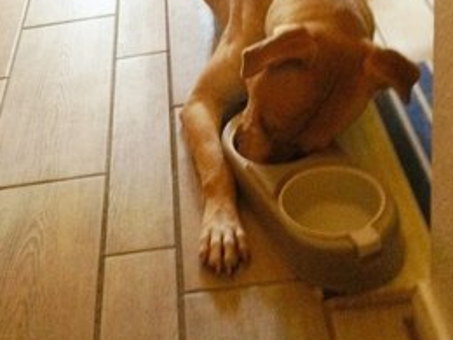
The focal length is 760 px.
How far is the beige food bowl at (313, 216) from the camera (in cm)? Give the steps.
Endpoints: (236, 116), (358, 293)
True span ≈ 36.0 cm
Span in the image = √((358 − 236)² + (293 − 116)²) = 215 px
Depth = focal length × true span ÷ span in the image = 760 × 36.0 ÷ 215 = 127.3 cm
